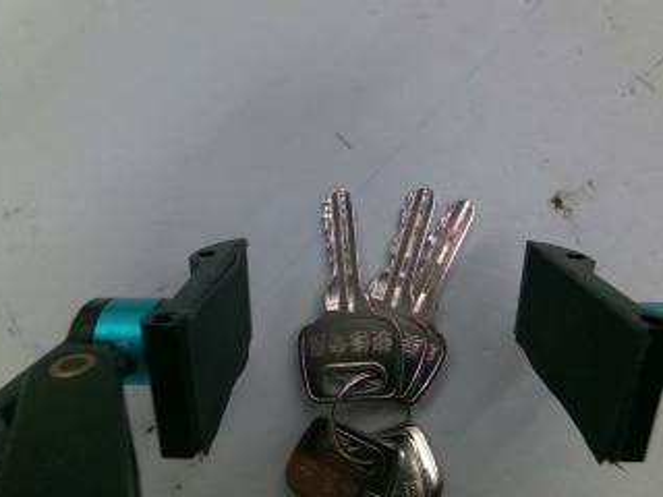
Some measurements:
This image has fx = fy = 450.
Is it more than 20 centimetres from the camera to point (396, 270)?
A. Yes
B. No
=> B
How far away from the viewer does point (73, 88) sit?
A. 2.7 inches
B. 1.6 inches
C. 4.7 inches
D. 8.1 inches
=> C
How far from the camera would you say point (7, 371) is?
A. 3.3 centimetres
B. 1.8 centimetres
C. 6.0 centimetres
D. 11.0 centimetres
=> D
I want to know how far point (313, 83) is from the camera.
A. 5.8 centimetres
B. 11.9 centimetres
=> B
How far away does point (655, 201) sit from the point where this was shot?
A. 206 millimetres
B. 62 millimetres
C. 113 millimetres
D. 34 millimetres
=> C
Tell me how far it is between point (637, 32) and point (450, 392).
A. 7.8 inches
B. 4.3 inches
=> B
